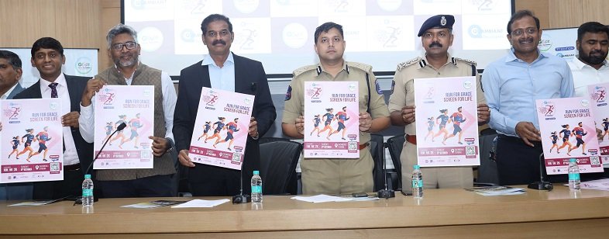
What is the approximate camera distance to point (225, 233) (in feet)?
8.48

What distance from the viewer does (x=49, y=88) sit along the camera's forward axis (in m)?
3.69

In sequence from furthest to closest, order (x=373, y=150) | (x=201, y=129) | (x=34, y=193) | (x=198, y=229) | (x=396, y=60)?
(x=396, y=60) → (x=373, y=150) → (x=34, y=193) → (x=201, y=129) → (x=198, y=229)

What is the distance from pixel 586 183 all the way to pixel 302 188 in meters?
1.70

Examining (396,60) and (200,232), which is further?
(396,60)

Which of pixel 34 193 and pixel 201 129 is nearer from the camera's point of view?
pixel 201 129

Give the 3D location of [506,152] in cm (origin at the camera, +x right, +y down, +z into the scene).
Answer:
(133, 22, 369)

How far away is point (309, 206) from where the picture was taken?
262 cm

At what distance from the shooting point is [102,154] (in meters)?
3.20

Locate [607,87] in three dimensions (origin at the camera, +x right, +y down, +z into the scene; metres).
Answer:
(1.85, -0.20, 3.41)

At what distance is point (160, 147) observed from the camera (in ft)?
10.8

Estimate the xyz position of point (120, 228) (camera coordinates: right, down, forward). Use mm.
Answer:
(-832, 492, 2533)

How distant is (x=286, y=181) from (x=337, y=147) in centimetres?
88

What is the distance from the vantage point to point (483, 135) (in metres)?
4.75

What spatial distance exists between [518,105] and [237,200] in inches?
79.6

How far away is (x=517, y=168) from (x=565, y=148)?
1.54ft

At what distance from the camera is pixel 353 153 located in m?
3.26

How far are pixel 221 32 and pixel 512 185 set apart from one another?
2087 millimetres

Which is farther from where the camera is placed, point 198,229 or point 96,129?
point 96,129

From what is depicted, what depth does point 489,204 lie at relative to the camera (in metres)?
2.56

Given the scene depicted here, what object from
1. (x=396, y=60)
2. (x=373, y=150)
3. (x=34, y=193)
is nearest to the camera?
(x=34, y=193)

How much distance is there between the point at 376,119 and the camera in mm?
3668

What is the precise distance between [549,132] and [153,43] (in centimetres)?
378
